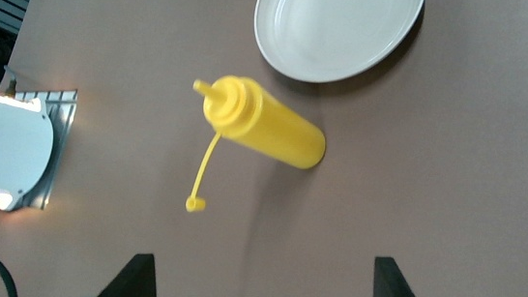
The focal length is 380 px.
Going 0.047 m along the direction the fingers point: short of the yellow bottle still? True or false?
Answer: True
Is the yellow bottle sitting left or right of the fingertips? Answer in a sentence.
Answer: Measured against the claw, the yellow bottle lies left.
From the hand camera, give the yellow bottle's vertical offset from the gripper centerline. Report lengths in m. Answer in a sentence.
Answer: Measured in the wrist cam image, the yellow bottle's vertical distance from the end effector's aim line is 0.057 m up.
